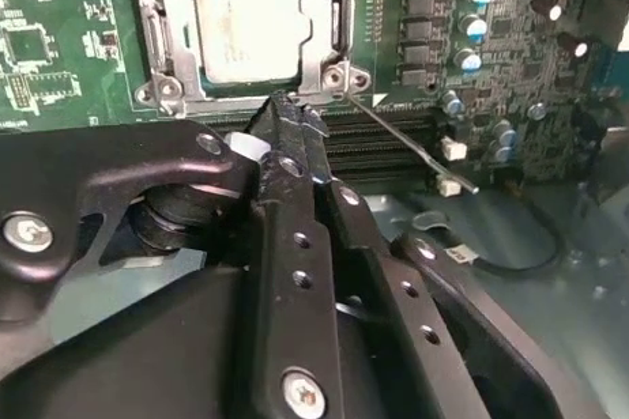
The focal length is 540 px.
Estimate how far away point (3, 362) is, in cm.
6.5
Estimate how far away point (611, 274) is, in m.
0.207
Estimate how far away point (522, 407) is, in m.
0.089
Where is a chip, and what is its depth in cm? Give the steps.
Location: (255, 26)
Edges: (200, 34), (310, 23)
Size in the image = √((310 − 200)² + (34 − 23)²) = 111 px
Actual size ≈ 4.4 cm
Distance = focal length × actual size / size in the image = 540 × 4.4 / 111 = 21.4 cm
